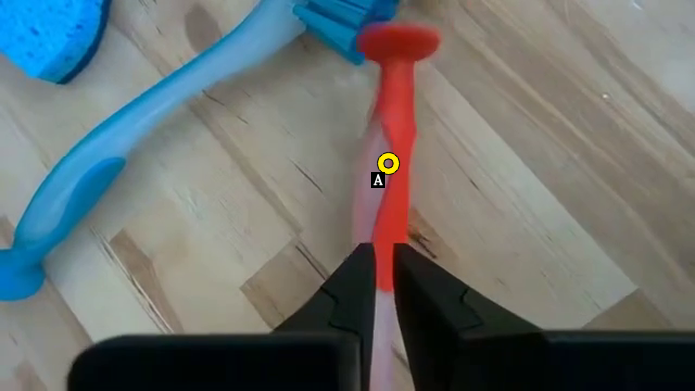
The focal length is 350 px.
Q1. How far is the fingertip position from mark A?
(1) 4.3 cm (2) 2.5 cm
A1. 1

